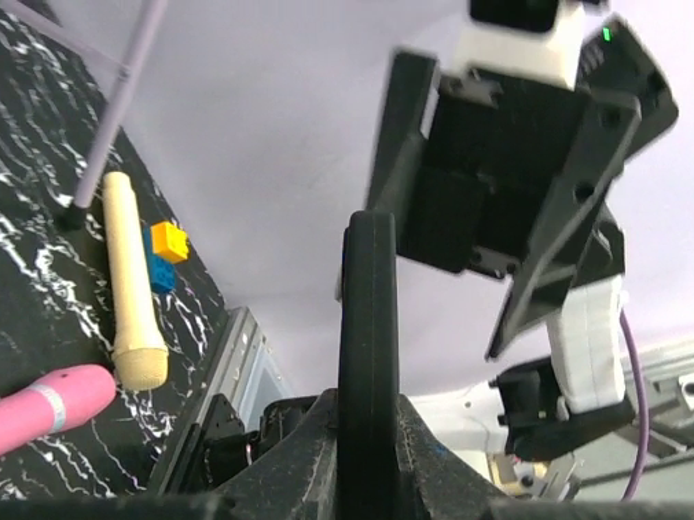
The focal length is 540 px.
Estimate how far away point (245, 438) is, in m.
0.60
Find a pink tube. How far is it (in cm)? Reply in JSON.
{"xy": [73, 395], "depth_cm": 39.5}
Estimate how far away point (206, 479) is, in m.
0.59
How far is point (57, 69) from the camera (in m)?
0.55
